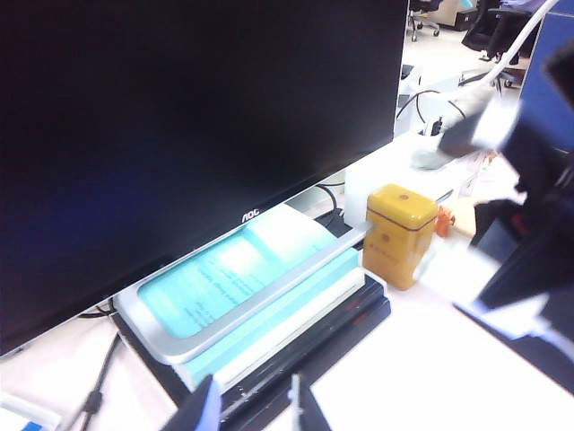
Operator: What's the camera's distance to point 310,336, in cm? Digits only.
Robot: 47.5
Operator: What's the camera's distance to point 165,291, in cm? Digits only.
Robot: 47.1
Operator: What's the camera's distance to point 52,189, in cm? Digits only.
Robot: 28.8
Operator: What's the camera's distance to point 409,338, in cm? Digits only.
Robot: 52.4
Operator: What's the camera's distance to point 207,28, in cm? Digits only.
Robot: 31.1
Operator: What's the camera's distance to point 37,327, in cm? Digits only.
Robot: 32.8
